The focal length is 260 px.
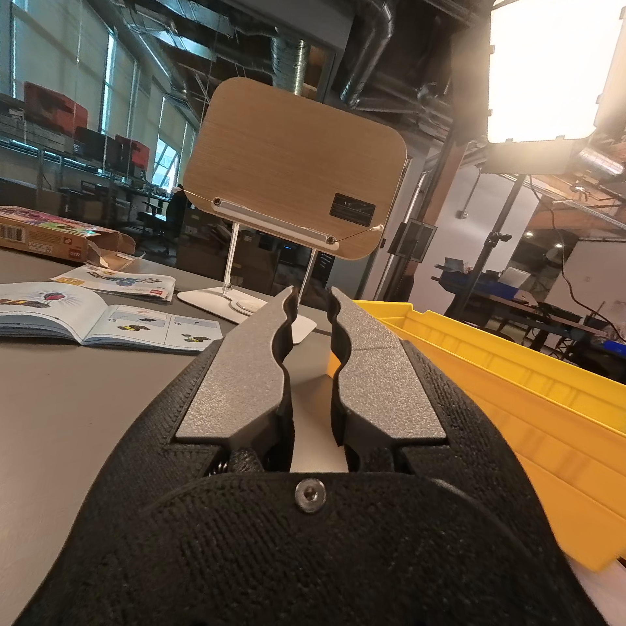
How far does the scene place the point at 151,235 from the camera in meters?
4.052

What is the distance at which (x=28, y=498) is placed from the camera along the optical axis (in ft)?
0.422

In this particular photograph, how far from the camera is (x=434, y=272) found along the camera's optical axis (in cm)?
490.0

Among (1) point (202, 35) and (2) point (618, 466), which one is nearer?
(2) point (618, 466)

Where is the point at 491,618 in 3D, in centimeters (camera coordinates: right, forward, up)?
(2.5, 3.7, -4.3)

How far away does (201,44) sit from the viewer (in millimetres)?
3393

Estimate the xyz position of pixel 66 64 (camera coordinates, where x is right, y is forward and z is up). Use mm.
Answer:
(-3217, 3425, 3242)

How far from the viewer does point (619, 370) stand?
284.7cm

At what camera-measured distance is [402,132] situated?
11.924 feet

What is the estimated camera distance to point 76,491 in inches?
5.41

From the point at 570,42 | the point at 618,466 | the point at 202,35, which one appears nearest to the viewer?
the point at 618,466

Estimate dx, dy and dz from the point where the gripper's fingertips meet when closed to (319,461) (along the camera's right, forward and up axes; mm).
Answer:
(5, 54, -131)

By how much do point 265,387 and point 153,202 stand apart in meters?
5.805

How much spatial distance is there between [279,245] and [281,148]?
3519 millimetres

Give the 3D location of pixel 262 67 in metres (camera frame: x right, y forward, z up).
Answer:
(-0.692, 3.629, 3.391)

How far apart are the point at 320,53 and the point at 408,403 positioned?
4382mm

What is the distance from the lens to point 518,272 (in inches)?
72.83

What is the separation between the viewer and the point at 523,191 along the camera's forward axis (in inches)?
188.16

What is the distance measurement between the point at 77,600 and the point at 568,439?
262 millimetres

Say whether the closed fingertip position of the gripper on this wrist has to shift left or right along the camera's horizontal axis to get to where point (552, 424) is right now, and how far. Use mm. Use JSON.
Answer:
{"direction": "right", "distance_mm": 173}

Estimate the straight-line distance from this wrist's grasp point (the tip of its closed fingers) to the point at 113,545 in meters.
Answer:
0.126

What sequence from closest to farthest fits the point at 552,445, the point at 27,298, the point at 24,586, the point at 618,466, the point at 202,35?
the point at 24,586
the point at 618,466
the point at 552,445
the point at 27,298
the point at 202,35

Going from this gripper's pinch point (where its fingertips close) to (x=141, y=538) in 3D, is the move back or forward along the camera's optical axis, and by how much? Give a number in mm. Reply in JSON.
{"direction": "back", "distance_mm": 108}

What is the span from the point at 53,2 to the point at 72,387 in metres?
5.518

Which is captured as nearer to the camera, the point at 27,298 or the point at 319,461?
the point at 319,461

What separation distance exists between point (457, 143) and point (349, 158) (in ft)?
1.553

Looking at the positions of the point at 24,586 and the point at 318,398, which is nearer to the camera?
the point at 24,586
